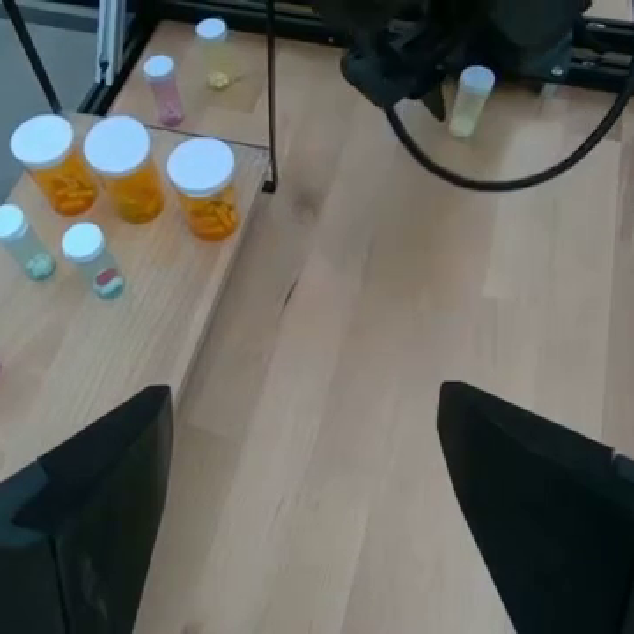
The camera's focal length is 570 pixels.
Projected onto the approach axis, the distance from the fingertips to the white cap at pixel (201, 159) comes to 300 millimeters.
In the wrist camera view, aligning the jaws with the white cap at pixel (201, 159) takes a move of 53 millimeters to the left and 17 millimeters up.
